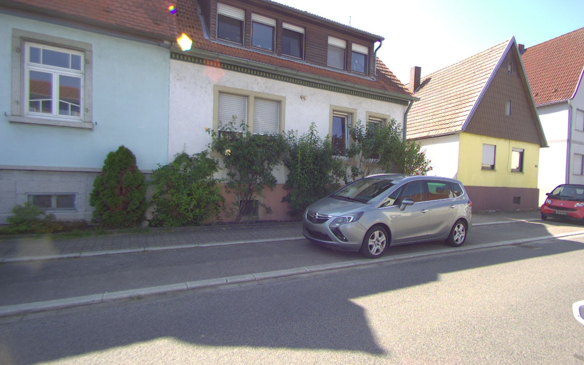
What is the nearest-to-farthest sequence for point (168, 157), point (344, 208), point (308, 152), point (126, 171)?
point (344, 208) → point (126, 171) → point (168, 157) → point (308, 152)

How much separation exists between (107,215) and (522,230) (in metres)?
11.9

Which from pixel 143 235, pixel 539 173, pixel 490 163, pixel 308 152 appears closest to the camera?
pixel 143 235

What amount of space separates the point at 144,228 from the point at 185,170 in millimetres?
1800

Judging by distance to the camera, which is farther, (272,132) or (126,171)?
(272,132)

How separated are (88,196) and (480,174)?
15987mm

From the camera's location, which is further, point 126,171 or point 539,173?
point 539,173

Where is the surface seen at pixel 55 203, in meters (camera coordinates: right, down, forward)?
(-5.50, 0.47, 7.10)

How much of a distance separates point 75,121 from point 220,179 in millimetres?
3626

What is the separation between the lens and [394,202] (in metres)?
6.36

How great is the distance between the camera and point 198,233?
6978 mm

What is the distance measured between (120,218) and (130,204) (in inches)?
16.0

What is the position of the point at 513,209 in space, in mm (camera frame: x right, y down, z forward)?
(11144, 1292, 15241)

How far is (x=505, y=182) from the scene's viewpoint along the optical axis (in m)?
16.0

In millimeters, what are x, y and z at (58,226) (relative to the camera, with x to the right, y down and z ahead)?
(-5232, 950, 6829)

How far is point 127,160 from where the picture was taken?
7056mm

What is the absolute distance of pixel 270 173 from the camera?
9.37 m

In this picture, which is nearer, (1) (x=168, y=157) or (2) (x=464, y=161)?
(1) (x=168, y=157)

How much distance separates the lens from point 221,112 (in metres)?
8.92

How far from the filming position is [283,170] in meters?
9.77

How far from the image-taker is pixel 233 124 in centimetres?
909

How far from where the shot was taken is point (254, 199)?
939cm

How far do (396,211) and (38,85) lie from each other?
12021 millimetres
